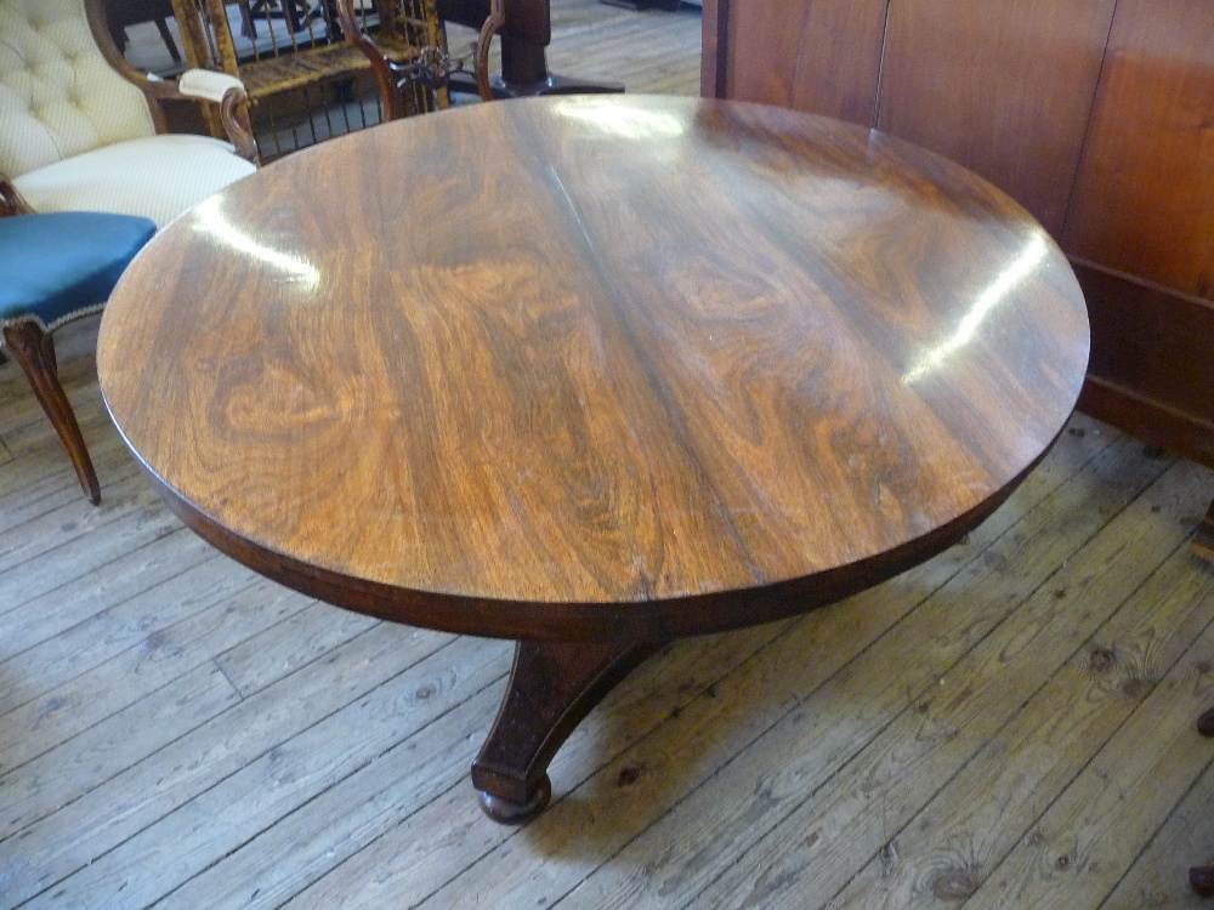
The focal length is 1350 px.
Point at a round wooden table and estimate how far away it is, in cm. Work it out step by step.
Pixel: (594, 380)
Edge pixels: (113, 402), (1082, 351)
Apparent size = √((1082 − 113)² + (402 − 351)²) = 970 px
Real size ≈ 128.7 cm
Depth = focal length × real size ÷ apparent size = 1350 × 128.7 ÷ 970 = 179.1 cm
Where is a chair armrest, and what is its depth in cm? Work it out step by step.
Pixel: (215, 95)
Edge pixels: (148, 74), (256, 143)
Apparent size = √((256 − 148)² + (143 − 74)²) = 128 px
Real size ≈ 28.9 cm
Depth = focal length × real size ÷ apparent size = 1350 × 28.9 ÷ 128 = 304.8 cm
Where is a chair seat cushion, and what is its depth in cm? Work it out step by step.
Pixel: (137, 177)
Edge pixels: (18, 192), (251, 165)
Apparent size = √((251 − 18)² + (192 − 165)²) = 235 px
Real size ≈ 50.5 cm
Depth = focal length × real size ÷ apparent size = 1350 × 50.5 ÷ 235 = 290.1 cm
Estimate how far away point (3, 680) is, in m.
2.314
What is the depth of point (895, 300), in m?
1.886
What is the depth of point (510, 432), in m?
1.688
